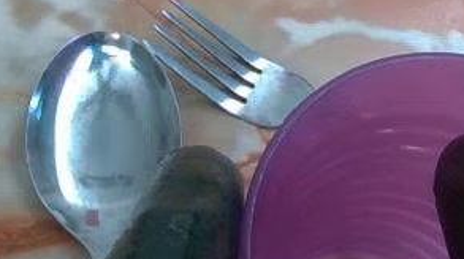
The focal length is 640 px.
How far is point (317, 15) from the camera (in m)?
0.22
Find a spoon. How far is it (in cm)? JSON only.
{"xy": [100, 138], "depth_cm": 16.8}
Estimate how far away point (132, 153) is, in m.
0.17
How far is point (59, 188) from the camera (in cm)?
16.4
